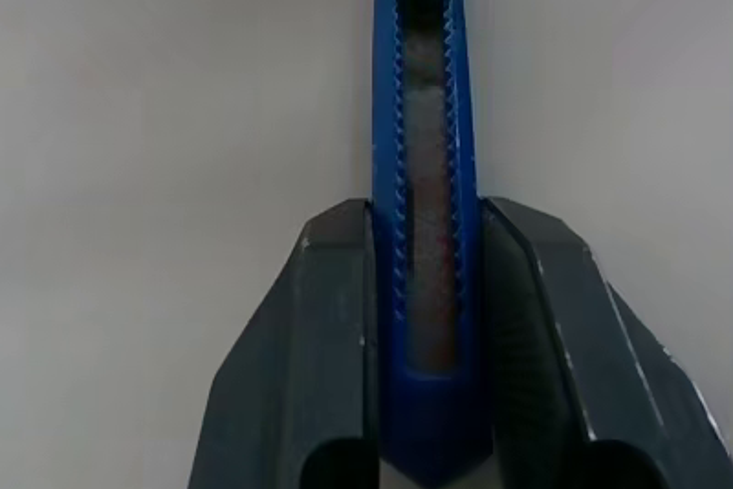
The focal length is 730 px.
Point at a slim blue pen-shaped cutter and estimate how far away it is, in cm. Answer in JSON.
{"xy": [437, 431], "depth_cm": 8.2}
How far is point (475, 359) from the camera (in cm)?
8.4
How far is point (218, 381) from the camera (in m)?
0.07
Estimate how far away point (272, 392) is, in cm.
6.4
